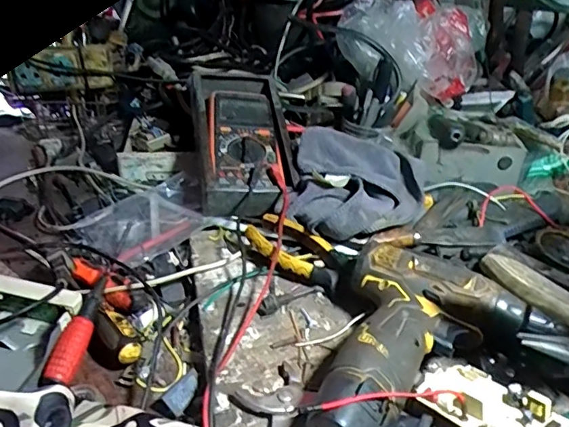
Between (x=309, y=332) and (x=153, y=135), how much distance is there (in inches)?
13.54

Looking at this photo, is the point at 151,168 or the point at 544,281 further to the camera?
the point at 151,168

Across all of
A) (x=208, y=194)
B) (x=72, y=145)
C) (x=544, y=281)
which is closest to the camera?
(x=544, y=281)

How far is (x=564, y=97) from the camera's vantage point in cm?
63.8

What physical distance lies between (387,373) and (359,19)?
19.33 inches

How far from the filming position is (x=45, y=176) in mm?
609

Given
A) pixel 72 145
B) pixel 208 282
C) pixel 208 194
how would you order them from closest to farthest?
pixel 208 282 → pixel 208 194 → pixel 72 145

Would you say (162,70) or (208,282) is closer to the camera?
(208,282)

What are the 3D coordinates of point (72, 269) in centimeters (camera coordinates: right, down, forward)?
(-19.9, 5.2, 48.8)

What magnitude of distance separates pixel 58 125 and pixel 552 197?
24.48 inches

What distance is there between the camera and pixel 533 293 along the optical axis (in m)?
0.342

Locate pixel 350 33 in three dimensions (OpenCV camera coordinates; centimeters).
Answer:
(8.5, -23.1, 66.7)

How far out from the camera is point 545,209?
22.81 inches

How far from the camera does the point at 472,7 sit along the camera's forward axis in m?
0.694

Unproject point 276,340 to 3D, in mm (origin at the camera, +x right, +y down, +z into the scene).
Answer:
(-7, 106, 433)

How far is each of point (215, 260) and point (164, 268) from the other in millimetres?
53

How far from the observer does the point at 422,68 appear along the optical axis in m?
0.632

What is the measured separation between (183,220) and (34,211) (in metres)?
0.170

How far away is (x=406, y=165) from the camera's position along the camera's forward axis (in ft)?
1.908

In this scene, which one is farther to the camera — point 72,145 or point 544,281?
point 72,145

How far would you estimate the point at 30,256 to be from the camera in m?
0.520

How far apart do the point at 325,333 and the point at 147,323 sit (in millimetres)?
158

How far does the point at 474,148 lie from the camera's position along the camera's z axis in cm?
62.9
